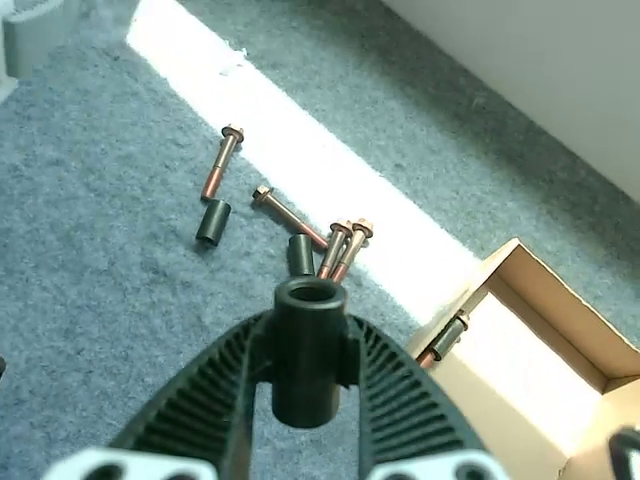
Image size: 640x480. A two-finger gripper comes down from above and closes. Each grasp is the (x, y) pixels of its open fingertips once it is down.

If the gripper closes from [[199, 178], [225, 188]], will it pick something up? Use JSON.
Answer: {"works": true}

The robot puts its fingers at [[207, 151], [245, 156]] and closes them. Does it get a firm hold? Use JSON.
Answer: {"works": true}

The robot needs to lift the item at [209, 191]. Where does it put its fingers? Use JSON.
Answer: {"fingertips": [[202, 160], [240, 171]]}

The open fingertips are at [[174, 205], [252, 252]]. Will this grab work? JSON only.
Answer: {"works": true}

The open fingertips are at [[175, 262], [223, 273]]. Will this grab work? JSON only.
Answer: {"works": false, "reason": "misses"}

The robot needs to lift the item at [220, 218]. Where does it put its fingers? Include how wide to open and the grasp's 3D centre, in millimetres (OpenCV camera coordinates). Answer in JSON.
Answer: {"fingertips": [[189, 218], [238, 233]], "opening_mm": 40, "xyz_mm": [-92, -12, 354]}

